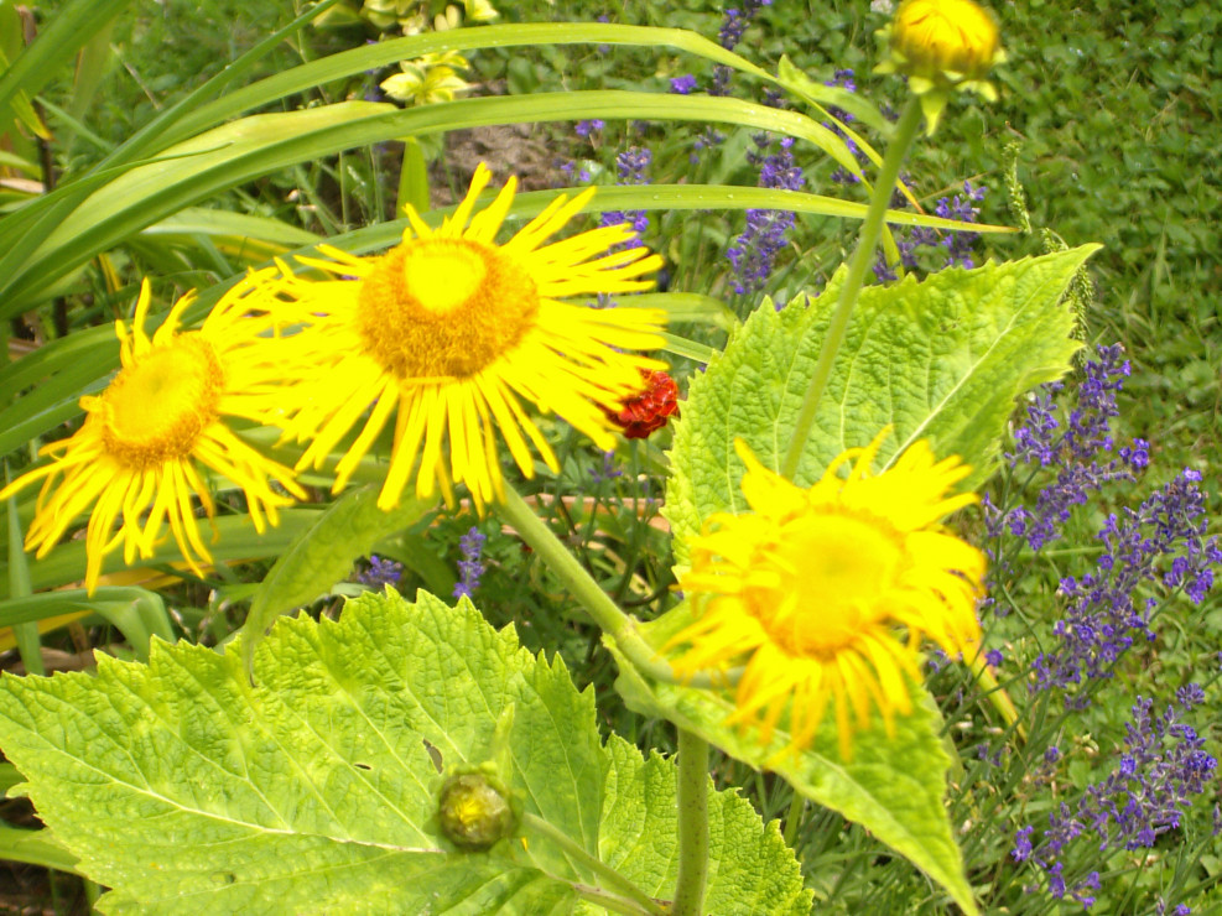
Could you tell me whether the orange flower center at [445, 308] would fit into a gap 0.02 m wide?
no
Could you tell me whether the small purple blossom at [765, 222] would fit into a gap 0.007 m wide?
no
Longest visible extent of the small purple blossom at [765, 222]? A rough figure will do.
Maybe 5 cm.
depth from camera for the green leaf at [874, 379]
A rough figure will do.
I'd say 33 cm.
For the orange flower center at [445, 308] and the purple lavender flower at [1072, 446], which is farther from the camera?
The purple lavender flower sits farther back.
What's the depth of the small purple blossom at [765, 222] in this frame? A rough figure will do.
It's roughly 56 cm from the lens.
